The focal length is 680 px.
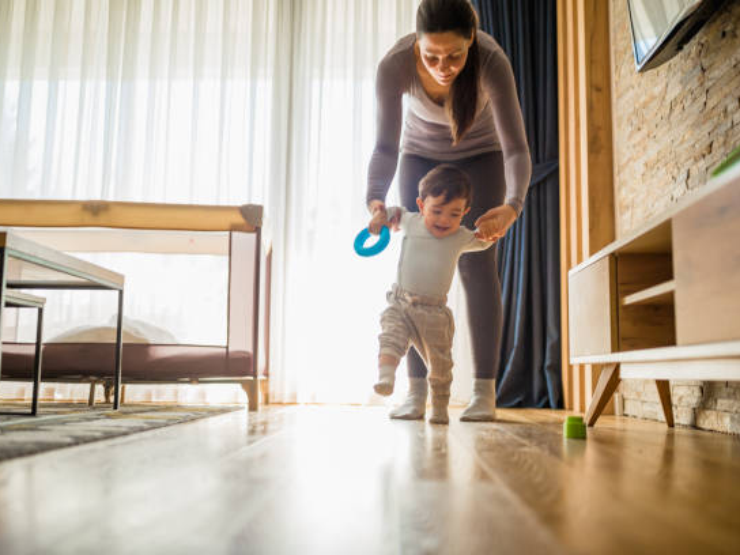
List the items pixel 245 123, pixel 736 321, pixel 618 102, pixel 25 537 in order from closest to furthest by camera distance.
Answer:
pixel 25 537
pixel 736 321
pixel 618 102
pixel 245 123

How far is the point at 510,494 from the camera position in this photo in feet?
2.49

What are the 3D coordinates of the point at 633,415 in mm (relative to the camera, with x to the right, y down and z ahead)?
(985, 517, 2527)

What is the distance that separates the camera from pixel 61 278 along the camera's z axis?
2.18 m

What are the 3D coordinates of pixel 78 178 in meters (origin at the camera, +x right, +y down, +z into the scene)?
(-1.64, -0.55, 3.82)

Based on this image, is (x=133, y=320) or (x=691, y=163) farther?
(x=133, y=320)

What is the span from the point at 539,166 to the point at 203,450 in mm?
2586

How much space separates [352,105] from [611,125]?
146 centimetres

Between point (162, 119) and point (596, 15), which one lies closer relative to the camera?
point (596, 15)

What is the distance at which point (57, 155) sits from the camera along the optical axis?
3856mm

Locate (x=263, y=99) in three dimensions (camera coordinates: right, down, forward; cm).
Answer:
(-60, -101, 384)

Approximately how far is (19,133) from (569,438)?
358 centimetres

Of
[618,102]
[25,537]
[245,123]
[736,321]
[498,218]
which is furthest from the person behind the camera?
[245,123]

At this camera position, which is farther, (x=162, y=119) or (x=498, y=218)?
(x=162, y=119)

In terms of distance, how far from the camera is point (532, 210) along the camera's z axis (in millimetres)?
3380

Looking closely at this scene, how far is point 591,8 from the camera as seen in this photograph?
2982mm

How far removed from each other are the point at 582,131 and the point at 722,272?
194 cm

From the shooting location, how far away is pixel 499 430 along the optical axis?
66.6 inches

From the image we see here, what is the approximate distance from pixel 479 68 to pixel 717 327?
3.22ft

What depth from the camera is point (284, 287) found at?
3.64 metres

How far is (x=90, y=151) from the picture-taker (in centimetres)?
386

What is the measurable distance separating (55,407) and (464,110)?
1809mm

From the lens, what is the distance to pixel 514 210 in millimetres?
1863
